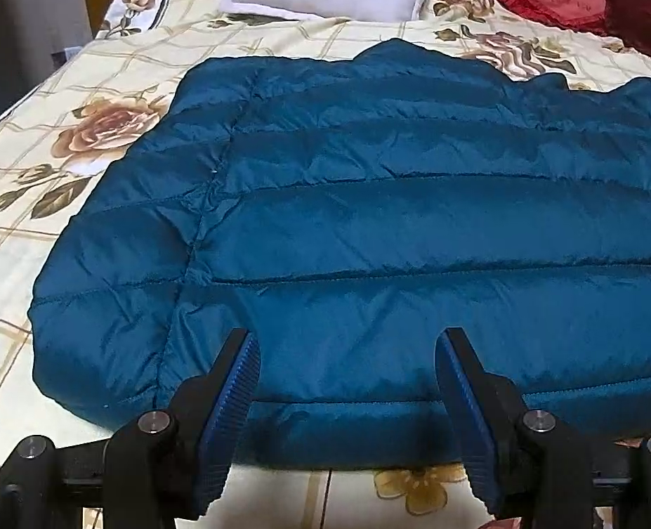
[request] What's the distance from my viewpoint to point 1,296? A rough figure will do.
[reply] 27 centimetres
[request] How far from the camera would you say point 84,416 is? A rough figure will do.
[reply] 19 centimetres
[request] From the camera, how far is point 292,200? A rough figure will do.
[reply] 21 centimetres
